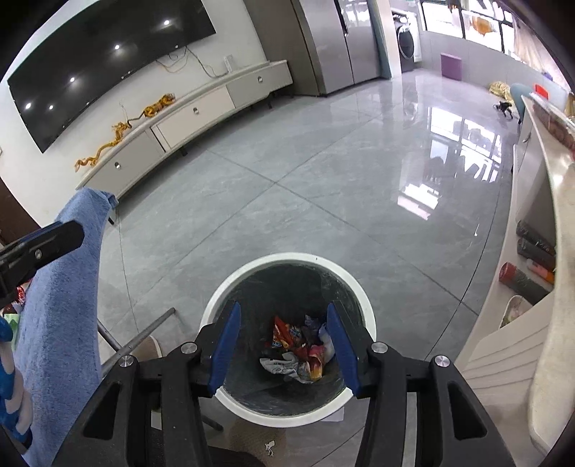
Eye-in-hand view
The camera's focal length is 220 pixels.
Operator: Between the surface at column 303, row 139 and the surface at column 469, row 233, which is at greater depth?
Robot: surface at column 303, row 139
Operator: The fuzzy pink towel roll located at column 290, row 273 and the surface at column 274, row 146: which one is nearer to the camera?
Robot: not in this picture
